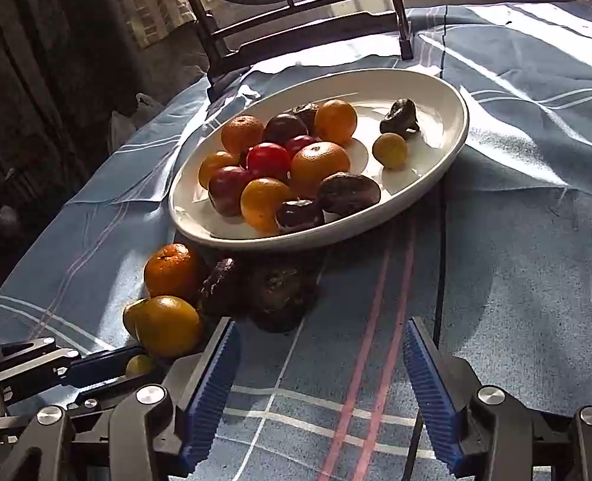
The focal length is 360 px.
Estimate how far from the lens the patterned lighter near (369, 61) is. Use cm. I don't see a patterned lighter.
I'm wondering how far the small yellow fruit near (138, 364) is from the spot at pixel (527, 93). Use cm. 39.8 cm
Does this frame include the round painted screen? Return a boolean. False
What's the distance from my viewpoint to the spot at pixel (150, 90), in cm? 150.1 cm
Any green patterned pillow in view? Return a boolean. False
